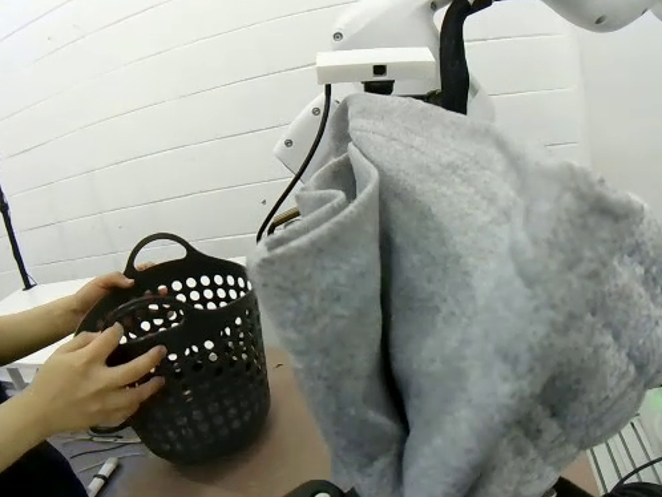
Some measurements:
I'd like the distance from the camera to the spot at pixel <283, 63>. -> approximately 5.3 feet
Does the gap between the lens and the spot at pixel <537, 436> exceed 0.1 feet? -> yes
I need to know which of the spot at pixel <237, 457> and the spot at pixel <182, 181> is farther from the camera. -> the spot at pixel <182, 181>
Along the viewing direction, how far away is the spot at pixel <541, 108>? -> approximately 5.2 feet
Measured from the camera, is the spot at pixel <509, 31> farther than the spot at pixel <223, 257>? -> no
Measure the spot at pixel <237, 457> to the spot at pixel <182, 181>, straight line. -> approximately 4.6 feet
